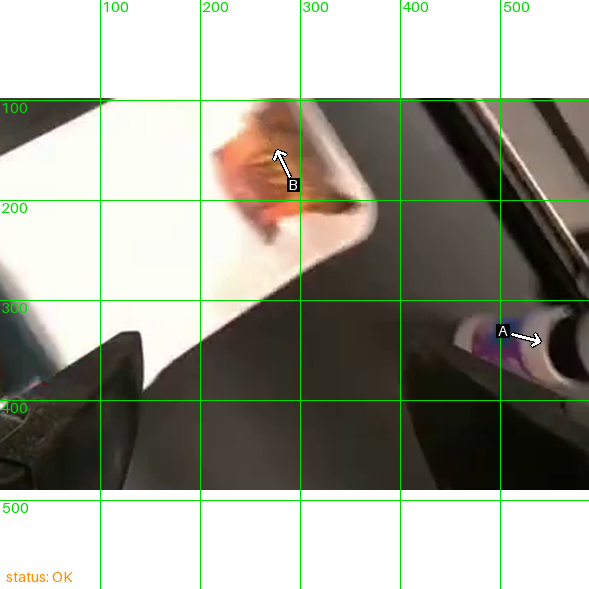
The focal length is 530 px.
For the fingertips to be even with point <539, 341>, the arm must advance 20.4 cm.
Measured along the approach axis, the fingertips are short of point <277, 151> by 19.4 cm.
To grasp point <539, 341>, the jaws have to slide right.
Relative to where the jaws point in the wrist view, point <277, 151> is 1.5 cm up.
